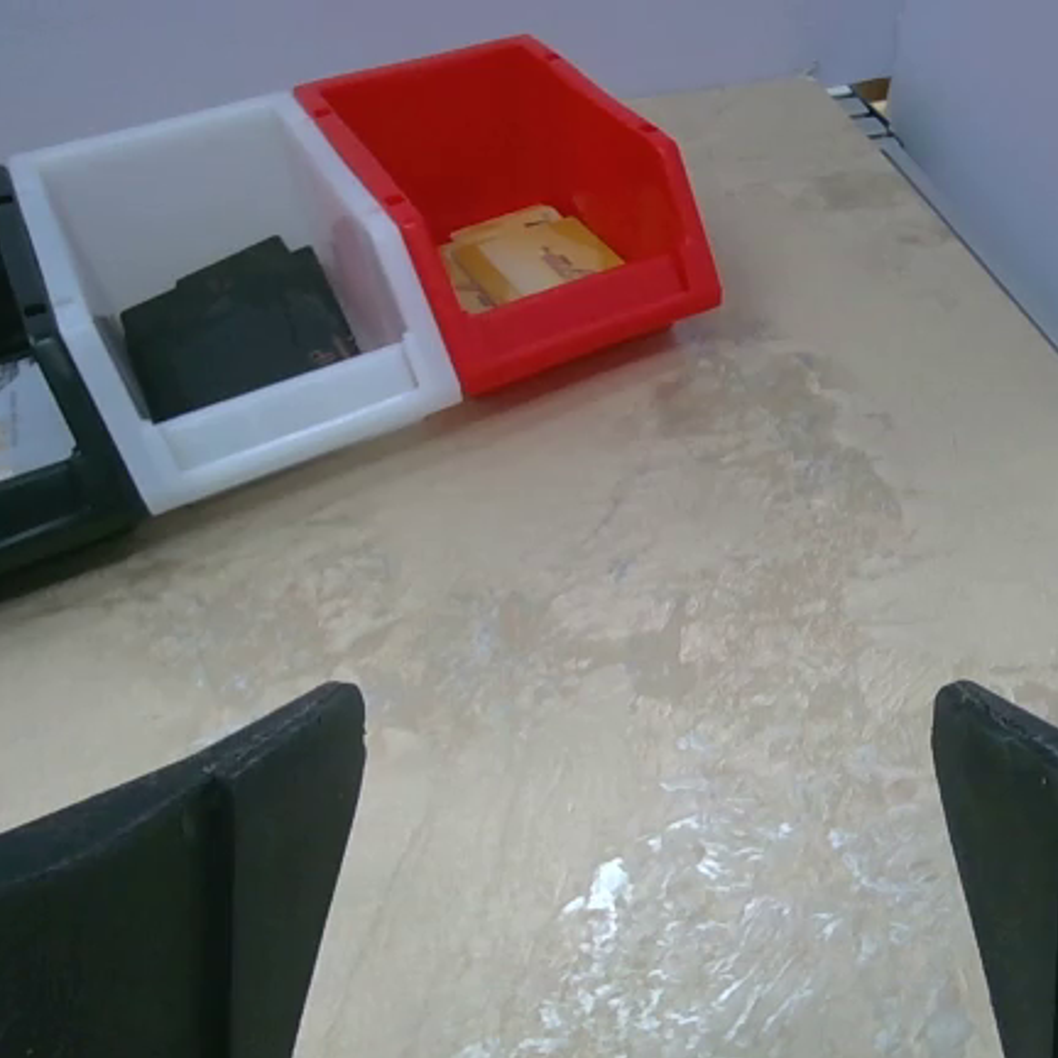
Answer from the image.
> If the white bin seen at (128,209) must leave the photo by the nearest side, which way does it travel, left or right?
left
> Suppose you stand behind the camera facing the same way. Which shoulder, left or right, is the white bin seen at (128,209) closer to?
left
